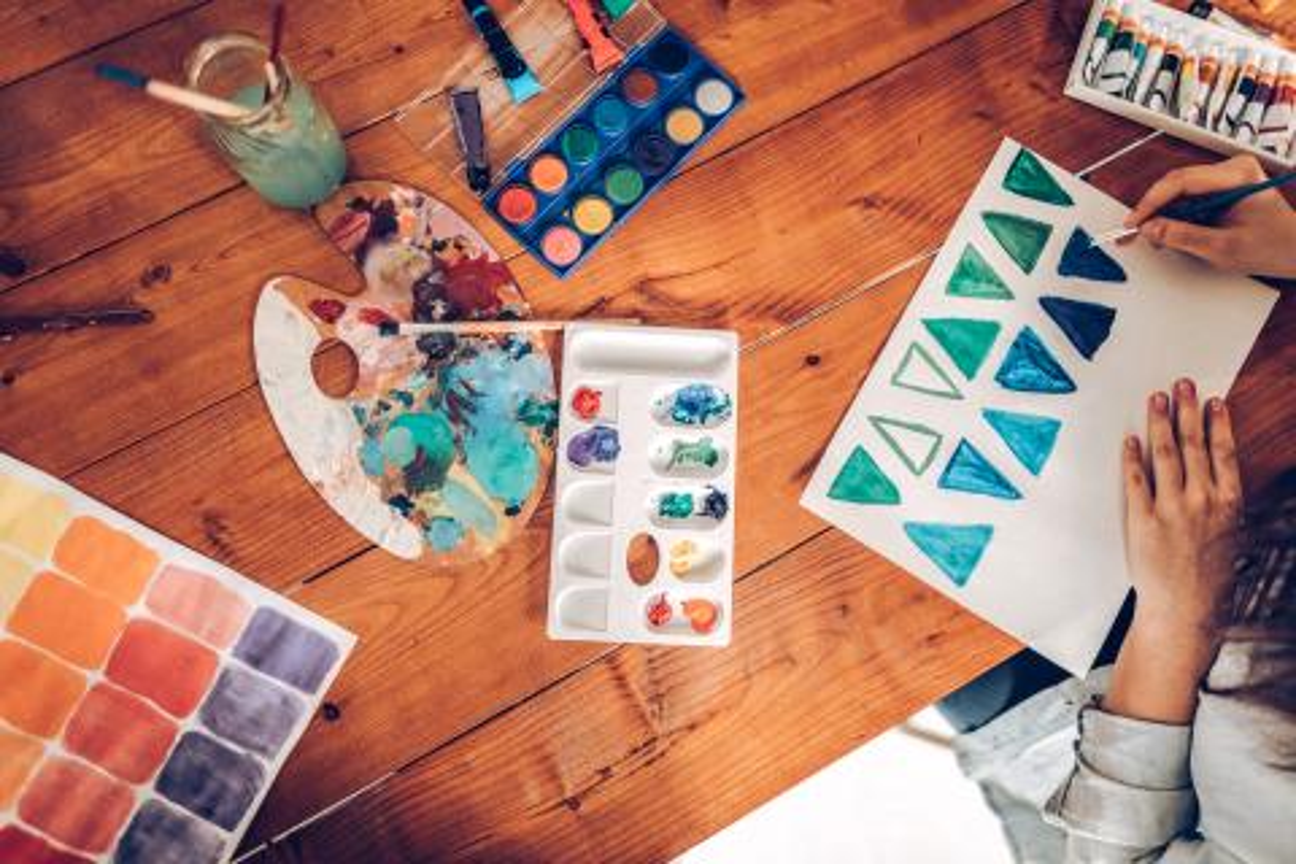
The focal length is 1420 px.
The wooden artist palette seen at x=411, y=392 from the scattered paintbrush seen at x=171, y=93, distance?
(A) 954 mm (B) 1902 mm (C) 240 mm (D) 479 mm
(C)
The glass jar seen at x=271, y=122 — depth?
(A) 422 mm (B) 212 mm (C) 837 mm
(C)
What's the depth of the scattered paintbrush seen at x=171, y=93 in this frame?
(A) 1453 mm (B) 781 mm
(B)
